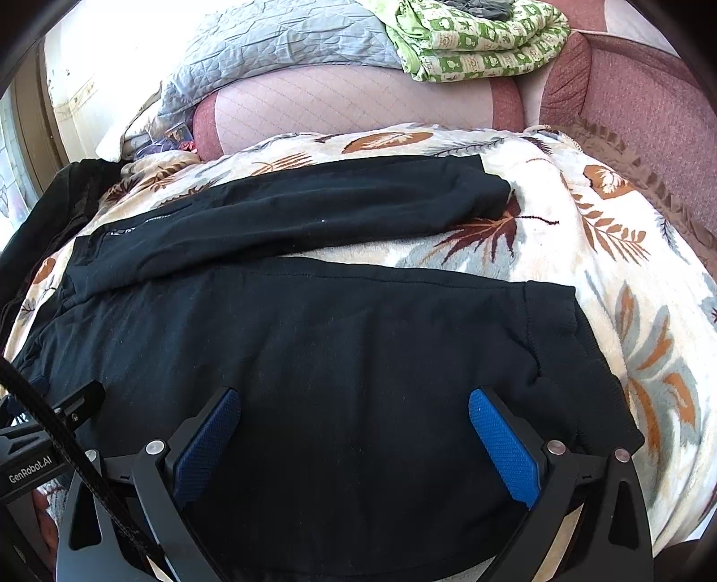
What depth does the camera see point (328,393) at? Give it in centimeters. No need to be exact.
12
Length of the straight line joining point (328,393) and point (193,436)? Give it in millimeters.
61
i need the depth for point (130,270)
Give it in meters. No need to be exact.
0.19
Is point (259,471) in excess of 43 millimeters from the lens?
yep
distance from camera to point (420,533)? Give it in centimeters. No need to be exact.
8
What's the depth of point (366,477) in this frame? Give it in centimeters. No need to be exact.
9
